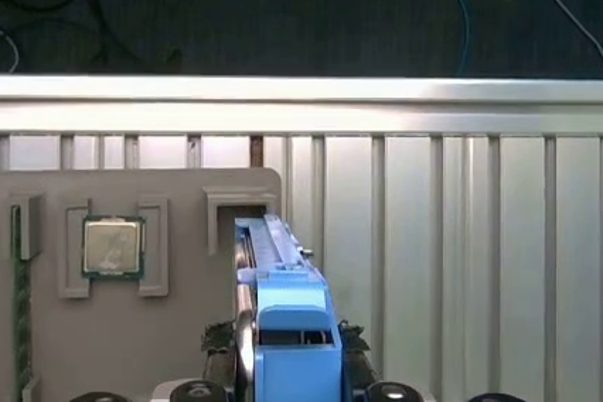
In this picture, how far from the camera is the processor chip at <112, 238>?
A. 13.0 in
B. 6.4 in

A.

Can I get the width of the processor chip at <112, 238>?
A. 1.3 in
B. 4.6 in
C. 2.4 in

A.

